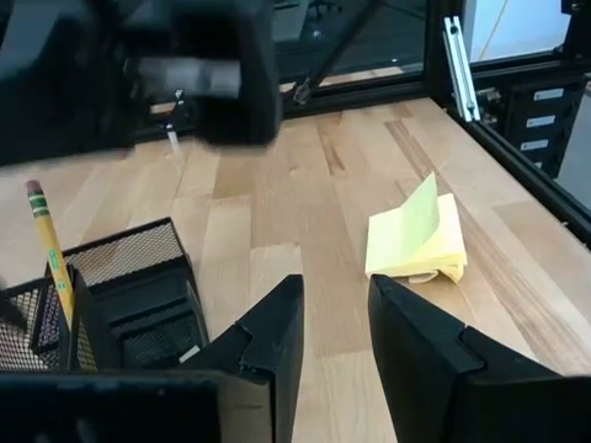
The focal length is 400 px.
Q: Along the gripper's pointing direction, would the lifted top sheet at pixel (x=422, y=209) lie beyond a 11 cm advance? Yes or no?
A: yes
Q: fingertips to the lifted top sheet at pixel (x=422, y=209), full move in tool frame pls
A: 9.2 cm right, 4.3 cm down, 21.5 cm forward
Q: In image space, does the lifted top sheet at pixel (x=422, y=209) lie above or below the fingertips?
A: above
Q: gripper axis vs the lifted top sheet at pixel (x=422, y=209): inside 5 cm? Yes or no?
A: no
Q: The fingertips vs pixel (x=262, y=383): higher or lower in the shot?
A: higher
